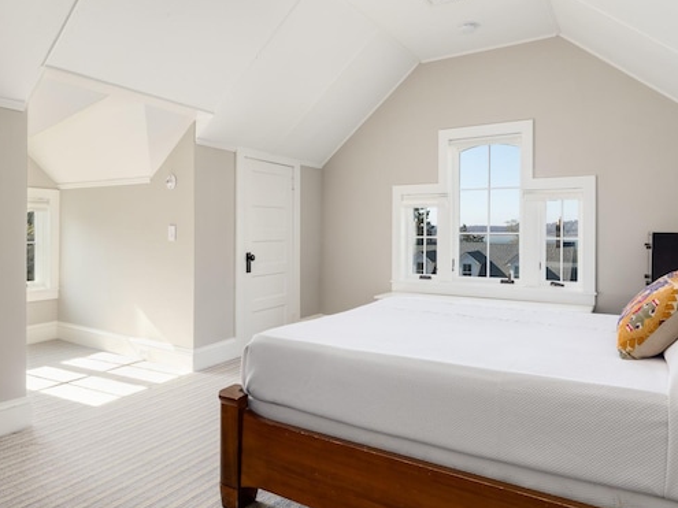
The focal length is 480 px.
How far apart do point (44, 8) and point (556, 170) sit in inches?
151

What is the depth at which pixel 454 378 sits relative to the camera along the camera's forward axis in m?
1.60

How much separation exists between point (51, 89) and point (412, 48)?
312 cm

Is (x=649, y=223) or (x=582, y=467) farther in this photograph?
(x=649, y=223)

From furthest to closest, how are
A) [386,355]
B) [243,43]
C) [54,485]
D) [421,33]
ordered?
[421,33] > [243,43] > [54,485] > [386,355]

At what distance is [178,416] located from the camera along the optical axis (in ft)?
10.5

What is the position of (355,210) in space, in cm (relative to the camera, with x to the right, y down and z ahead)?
(19, -49, 532)

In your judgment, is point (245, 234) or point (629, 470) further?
point (245, 234)

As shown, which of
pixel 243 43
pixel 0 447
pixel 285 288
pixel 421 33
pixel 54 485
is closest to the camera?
pixel 54 485

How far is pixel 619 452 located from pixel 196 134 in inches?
149

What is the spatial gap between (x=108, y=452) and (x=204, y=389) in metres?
1.08

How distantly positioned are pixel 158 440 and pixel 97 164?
3017 millimetres

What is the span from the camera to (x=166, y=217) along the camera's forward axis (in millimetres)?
4350

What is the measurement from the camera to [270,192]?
4928 millimetres

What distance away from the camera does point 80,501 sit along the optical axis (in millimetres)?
2185

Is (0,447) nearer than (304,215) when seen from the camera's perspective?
Yes

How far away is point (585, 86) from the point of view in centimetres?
403

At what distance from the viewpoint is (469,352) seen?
182 centimetres

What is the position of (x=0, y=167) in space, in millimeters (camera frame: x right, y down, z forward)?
(-1984, -505, 2878)

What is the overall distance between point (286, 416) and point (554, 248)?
3.23 m

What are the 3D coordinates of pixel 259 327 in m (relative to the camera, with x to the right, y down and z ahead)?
(-0.80, 0.75, 4.85)

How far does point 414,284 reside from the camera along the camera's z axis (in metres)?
4.87

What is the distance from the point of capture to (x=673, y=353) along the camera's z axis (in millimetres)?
1516
